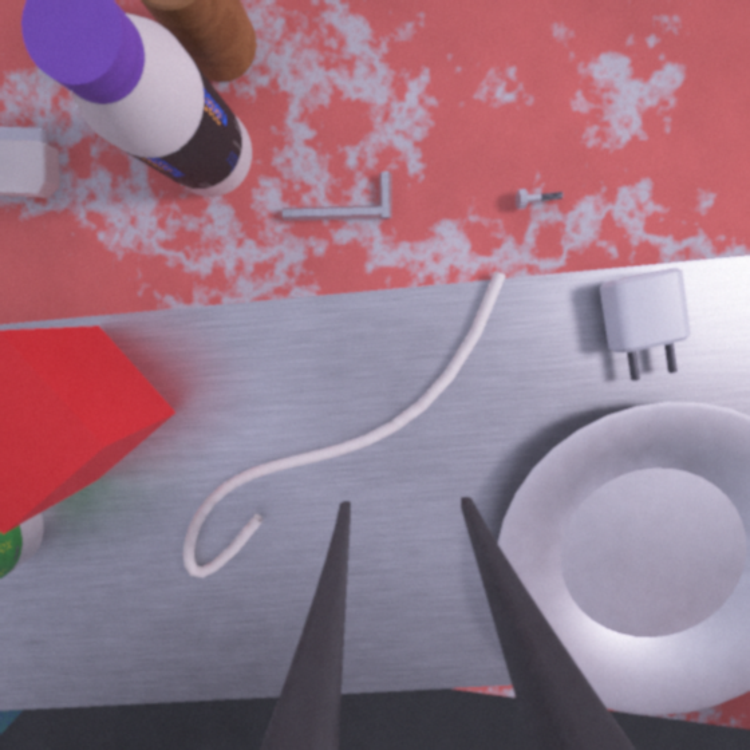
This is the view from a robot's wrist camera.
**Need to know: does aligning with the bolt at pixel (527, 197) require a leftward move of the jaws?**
No.

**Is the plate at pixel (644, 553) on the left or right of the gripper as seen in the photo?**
right

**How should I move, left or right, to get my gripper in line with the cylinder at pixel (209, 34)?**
left

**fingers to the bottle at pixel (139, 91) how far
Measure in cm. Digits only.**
17.4

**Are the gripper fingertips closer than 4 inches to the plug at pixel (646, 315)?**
No.

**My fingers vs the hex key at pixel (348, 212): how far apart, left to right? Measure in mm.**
25 to the left

